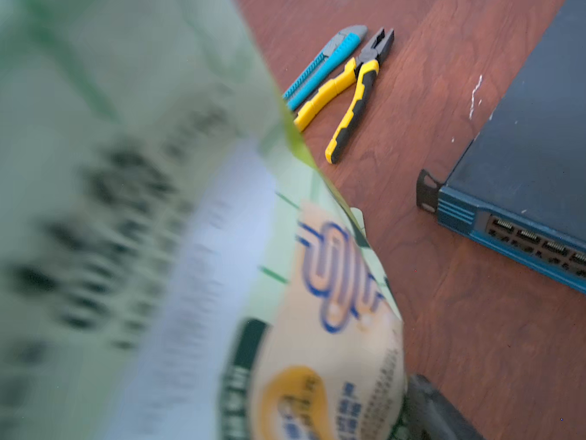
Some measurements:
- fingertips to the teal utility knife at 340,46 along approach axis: 14.0in
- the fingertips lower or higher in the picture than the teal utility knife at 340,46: lower
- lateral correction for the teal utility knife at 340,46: right
